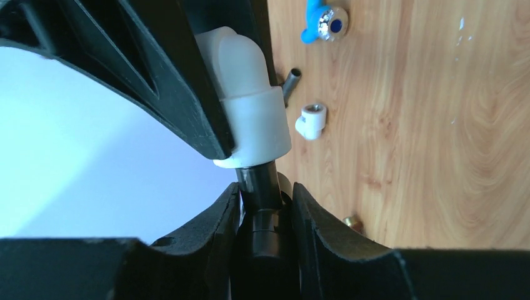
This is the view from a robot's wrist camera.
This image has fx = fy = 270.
Prompt: Give me the depth of the white elbow fitting @ [310, 124]. (Unit: millimetres)
Response: 409

Prompt: Tell me how wide the white elbow fitting @ [310, 124] is. (Unit: millimetres)
Response: 40

